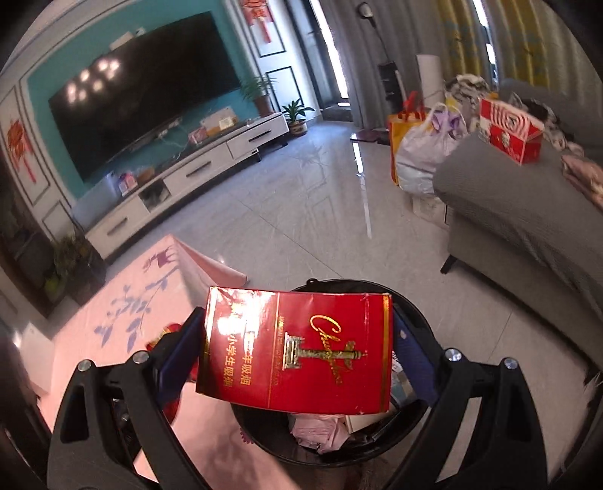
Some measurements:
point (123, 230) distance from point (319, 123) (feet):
7.8
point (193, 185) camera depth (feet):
5.8
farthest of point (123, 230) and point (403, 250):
point (123, 230)
